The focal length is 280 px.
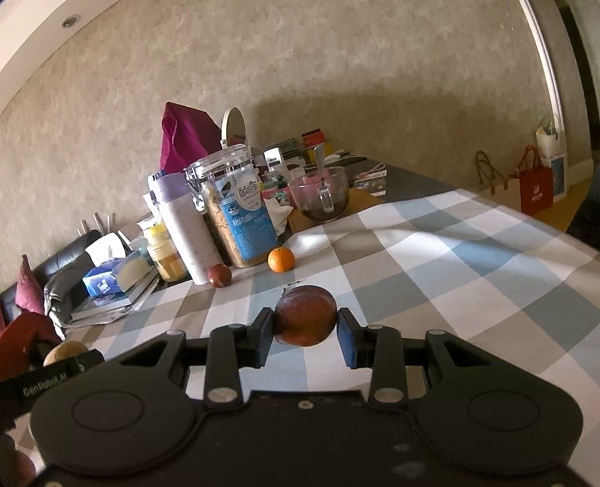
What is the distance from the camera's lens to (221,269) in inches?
16.29

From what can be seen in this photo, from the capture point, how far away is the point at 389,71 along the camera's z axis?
4.365 feet

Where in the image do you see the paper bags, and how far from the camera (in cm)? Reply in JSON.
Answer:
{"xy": [536, 185], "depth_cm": 140.8}

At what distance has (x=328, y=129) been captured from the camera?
4.748 ft

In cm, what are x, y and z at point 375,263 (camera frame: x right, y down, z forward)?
(9.3, 2.4, 34.1)

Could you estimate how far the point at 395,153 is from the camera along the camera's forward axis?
4.925 ft

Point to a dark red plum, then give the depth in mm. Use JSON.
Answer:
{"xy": [305, 320], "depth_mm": 131}

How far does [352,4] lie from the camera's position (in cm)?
116.7

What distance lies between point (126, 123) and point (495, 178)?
7.720ft

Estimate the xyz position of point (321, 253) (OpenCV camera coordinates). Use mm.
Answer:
(32, 15, 416)

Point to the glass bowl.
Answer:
[321, 194]

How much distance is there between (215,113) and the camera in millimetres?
1383

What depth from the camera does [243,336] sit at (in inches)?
3.85

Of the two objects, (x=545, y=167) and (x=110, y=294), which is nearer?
(x=110, y=294)

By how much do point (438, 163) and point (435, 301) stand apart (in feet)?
5.119

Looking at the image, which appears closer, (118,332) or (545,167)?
(118,332)

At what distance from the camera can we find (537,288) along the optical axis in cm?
19.0

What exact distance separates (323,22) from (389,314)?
1614 millimetres

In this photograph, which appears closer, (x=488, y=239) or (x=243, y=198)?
(x=488, y=239)

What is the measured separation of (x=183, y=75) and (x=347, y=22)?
0.962 m
